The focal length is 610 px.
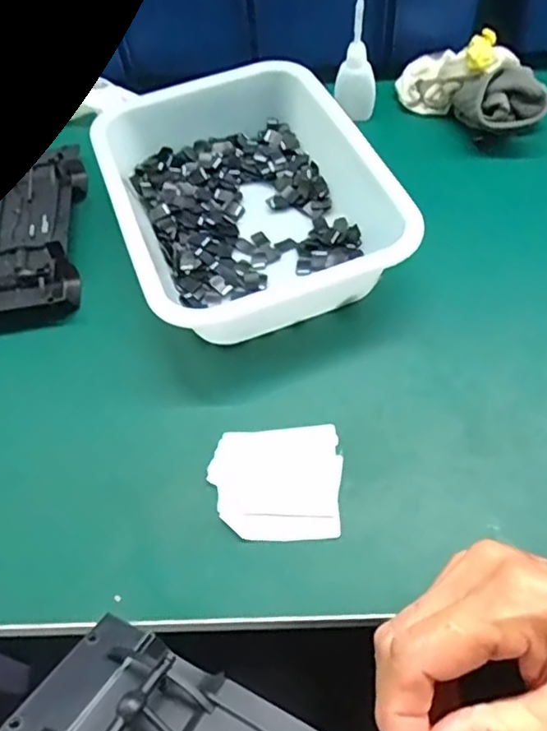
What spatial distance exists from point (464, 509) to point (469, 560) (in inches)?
4.23

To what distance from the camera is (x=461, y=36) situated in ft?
1.833

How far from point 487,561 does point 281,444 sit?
0.536 feet

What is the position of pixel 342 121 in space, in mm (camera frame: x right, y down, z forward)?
(51, -183, 459)

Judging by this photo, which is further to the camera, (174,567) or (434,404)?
(434,404)

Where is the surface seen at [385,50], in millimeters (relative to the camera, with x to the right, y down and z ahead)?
(105, -295, 576)

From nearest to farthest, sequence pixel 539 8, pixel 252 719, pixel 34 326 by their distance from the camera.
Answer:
pixel 252 719 < pixel 34 326 < pixel 539 8

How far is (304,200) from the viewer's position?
493 millimetres

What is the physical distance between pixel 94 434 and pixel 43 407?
0.142ft

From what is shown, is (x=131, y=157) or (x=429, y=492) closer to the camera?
(x=429, y=492)

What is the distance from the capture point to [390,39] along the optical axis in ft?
1.855

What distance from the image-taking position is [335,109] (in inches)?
18.40

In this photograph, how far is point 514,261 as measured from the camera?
0.472 meters

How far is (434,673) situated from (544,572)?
5.5 centimetres

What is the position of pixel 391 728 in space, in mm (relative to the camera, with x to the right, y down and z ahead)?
(43, 133, 222)

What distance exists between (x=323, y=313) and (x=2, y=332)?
0.232 meters

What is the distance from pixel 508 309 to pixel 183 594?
29.8 centimetres

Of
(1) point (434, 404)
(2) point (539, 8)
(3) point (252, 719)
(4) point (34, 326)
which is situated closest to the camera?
(3) point (252, 719)

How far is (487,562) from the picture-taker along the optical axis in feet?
0.784

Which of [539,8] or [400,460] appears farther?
[539,8]

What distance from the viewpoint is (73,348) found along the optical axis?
1.413ft

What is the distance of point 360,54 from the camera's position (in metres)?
0.513

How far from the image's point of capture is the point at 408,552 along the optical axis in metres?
0.340
